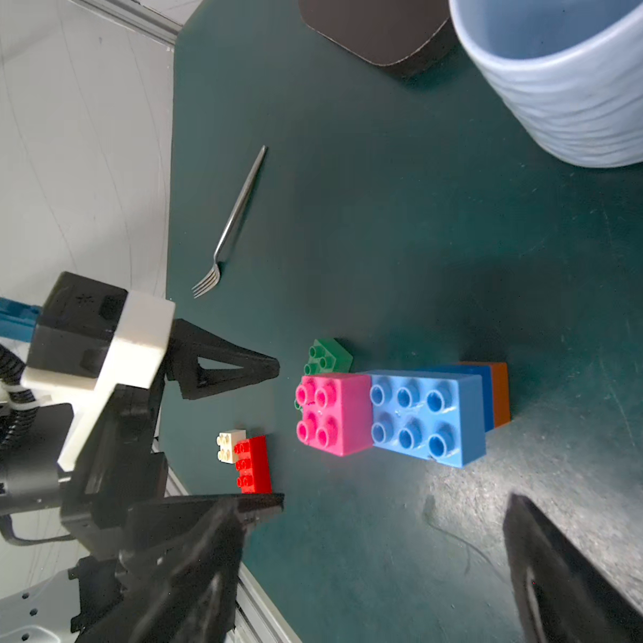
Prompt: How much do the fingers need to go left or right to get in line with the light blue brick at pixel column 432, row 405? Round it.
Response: Right 3 centimeters.

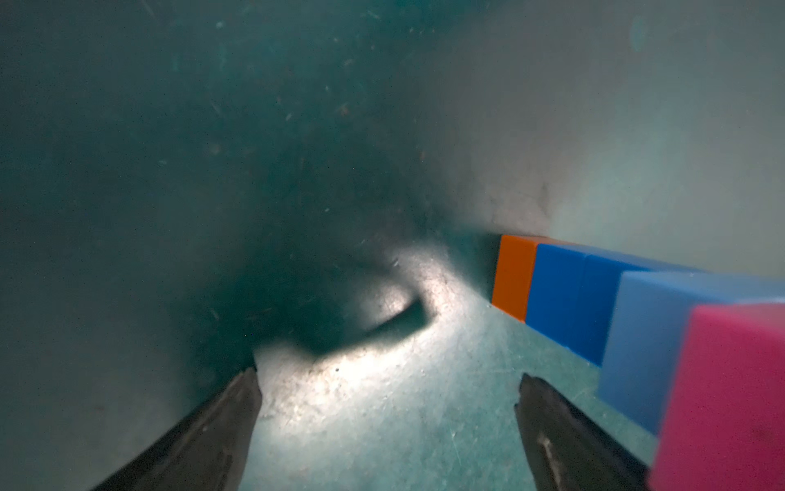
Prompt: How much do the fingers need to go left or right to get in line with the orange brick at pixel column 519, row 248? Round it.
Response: Right 5 centimeters.

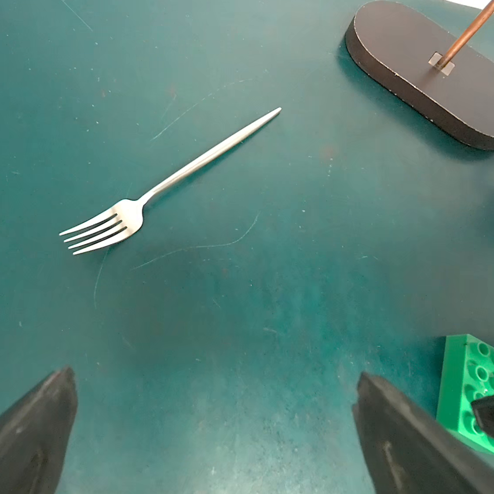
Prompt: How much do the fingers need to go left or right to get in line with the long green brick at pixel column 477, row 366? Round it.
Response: Right 18 centimeters.

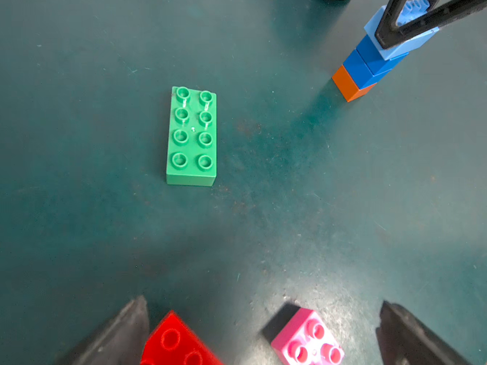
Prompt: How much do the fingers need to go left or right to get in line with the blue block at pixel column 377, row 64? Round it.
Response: Right 10 centimeters.

